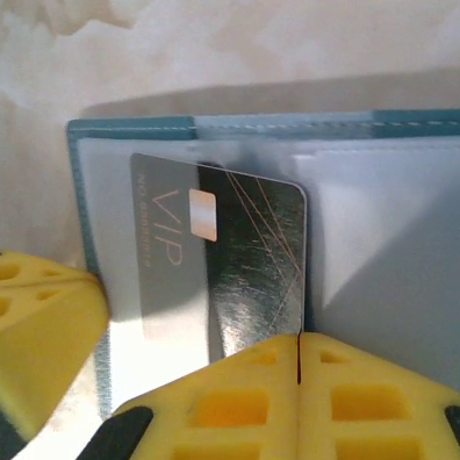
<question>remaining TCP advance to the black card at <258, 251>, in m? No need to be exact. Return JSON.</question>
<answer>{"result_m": 0.01}</answer>
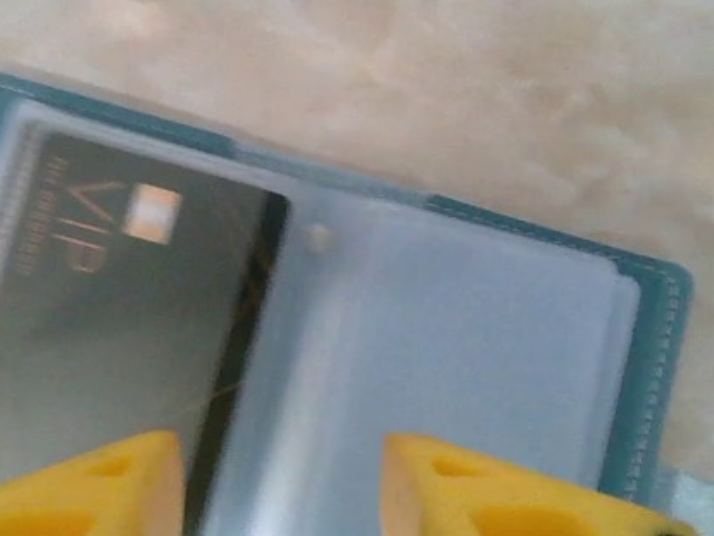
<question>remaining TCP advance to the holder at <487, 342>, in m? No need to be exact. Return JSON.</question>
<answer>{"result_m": 0.05}</answer>
